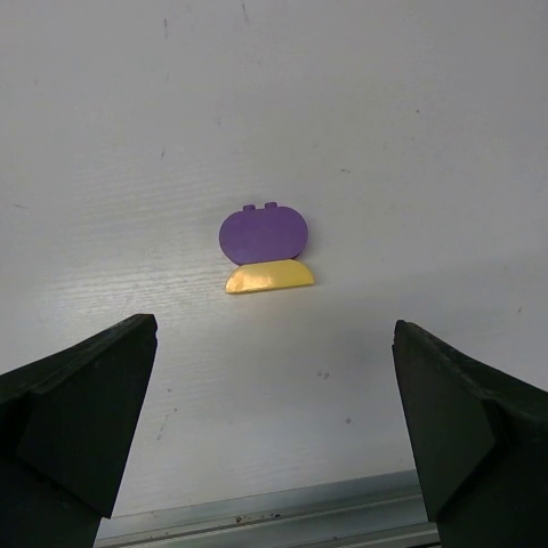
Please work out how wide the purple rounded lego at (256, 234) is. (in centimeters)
I'd say 3.7cm.
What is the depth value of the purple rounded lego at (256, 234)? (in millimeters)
Around 319mm.
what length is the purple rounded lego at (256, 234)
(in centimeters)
I'd put the purple rounded lego at (256, 234) at 6.2cm.
